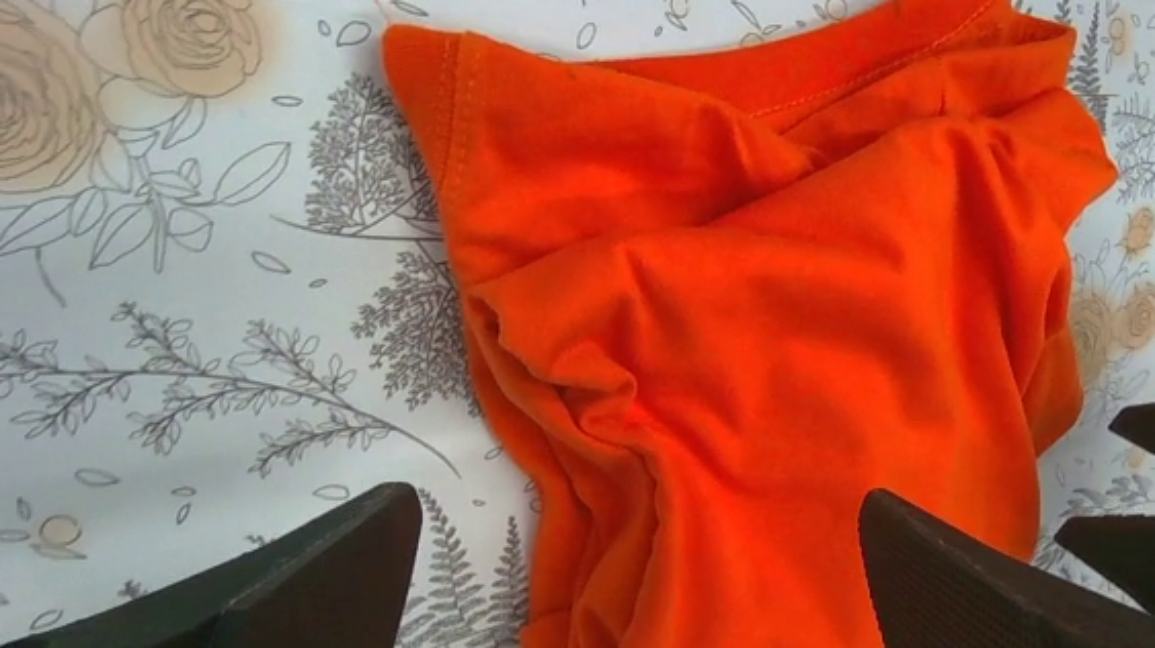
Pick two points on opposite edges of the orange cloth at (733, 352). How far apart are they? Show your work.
Real size ≈ 17.7 cm
Edges: (488, 410), (1069, 273)
Apparent size = √((1069 − 488)² + (410 − 273)²) = 597 px
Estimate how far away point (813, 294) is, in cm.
20.1
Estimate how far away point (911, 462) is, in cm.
23.1
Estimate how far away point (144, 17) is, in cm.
16.8
